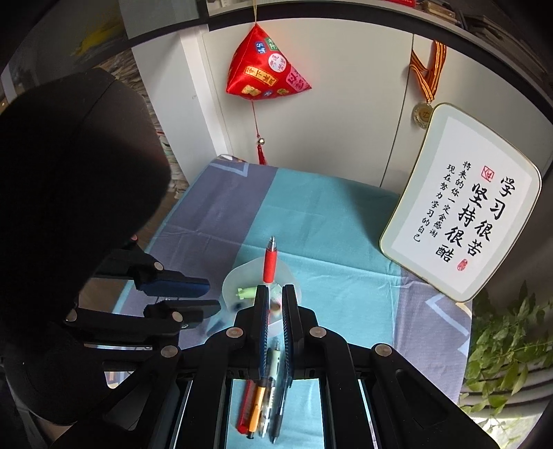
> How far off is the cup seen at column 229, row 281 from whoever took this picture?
20.8 centimetres or so.
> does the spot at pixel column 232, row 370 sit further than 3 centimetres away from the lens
yes
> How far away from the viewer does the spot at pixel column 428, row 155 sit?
Approximately 20.4 centimetres.
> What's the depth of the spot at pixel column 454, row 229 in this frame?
That's 21.2 centimetres.
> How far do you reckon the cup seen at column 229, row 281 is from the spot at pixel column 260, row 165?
30.7 centimetres
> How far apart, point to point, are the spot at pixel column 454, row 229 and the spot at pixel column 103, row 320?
Somewhere around 35.2 centimetres.
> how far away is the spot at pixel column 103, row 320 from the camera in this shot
The camera is 6.4 centimetres from the spot at pixel column 103, row 320.
